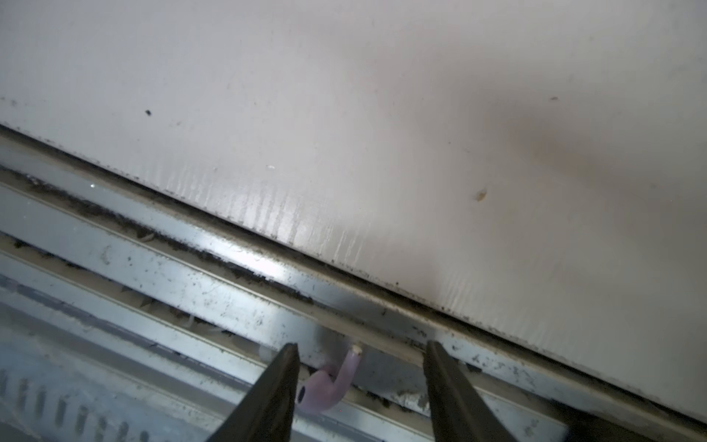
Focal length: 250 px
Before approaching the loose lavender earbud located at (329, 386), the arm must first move 1.4 cm left and 2.4 cm down.
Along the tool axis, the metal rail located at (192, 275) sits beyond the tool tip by 2.8 cm.
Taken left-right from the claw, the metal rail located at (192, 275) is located 7.6 cm left.
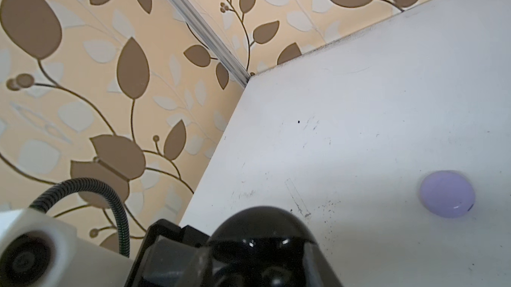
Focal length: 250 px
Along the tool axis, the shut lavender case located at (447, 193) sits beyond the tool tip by 15.8 cm.
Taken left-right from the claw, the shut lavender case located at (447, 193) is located 21.9 cm right.
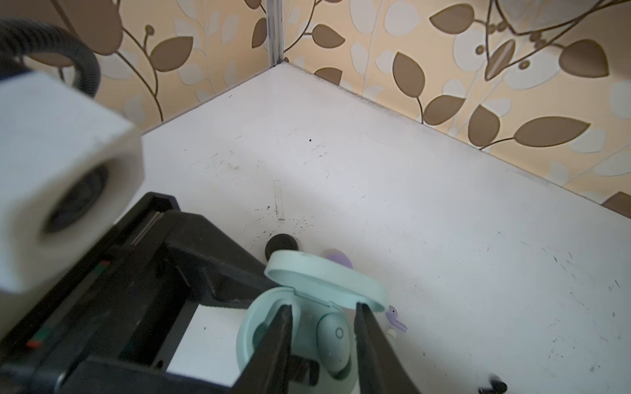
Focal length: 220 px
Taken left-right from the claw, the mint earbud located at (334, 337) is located 0.6 cm right.
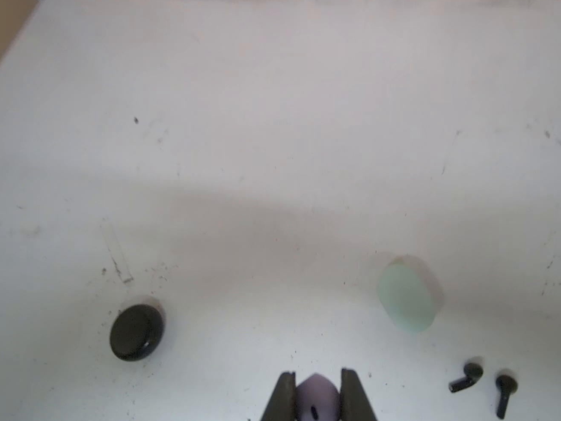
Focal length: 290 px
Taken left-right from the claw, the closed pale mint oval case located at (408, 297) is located 8.4 cm right.
